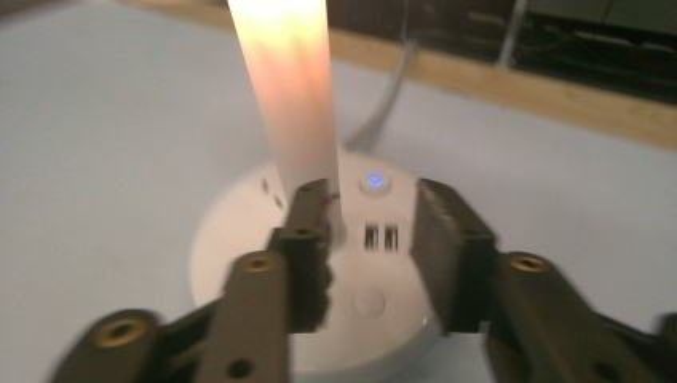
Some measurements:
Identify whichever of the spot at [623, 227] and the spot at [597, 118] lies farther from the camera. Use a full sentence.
Checking the spot at [623, 227] against the spot at [597, 118], the farther from the camera turns out to be the spot at [597, 118].
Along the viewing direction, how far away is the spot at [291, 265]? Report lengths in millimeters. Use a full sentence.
The depth of the spot at [291, 265] is 75 mm.
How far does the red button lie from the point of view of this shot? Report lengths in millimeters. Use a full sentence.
There isn't a red button in this view.
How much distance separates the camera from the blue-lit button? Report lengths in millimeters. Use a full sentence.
The z-distance from the camera to the blue-lit button is 173 mm.
